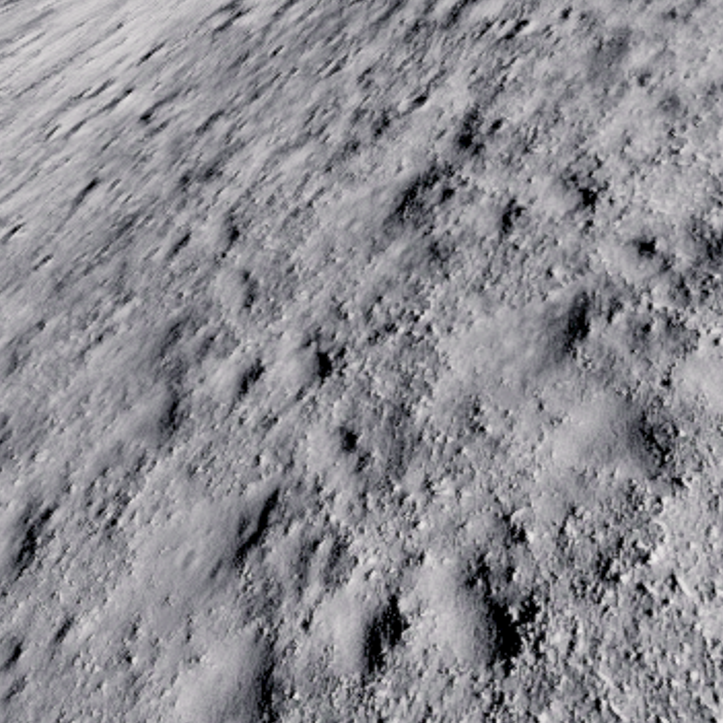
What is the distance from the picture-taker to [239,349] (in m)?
9.21

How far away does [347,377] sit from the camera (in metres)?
8.03

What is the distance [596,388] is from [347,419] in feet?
9.08

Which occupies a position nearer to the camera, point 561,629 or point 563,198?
point 561,629

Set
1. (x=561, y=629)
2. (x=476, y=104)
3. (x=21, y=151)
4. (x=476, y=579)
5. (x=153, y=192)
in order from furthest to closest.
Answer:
1. (x=21, y=151)
2. (x=153, y=192)
3. (x=476, y=104)
4. (x=476, y=579)
5. (x=561, y=629)

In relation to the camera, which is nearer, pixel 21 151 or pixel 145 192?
pixel 145 192

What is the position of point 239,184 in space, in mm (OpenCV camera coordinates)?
(-2171, -3197, 12625)

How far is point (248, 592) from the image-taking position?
20.9 feet

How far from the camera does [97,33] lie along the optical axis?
2473 centimetres

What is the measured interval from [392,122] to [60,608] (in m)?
9.30

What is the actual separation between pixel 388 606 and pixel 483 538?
105 cm

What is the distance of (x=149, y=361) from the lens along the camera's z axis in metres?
9.81

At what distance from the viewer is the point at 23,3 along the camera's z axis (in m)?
38.8

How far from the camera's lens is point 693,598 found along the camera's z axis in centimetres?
479

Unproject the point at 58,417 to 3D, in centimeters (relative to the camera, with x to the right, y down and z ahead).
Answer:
(-425, 83, 969)

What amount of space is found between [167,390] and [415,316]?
353 cm

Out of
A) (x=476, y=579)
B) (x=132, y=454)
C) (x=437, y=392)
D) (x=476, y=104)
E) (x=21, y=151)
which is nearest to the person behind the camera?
(x=476, y=579)

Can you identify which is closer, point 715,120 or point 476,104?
point 715,120

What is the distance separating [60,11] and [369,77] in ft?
81.2

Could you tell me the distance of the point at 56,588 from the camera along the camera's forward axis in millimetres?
7417

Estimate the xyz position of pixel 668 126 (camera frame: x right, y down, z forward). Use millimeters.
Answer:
(4262, -3208, 9059)

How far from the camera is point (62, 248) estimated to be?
44.2ft

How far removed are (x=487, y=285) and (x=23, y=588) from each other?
6476 mm
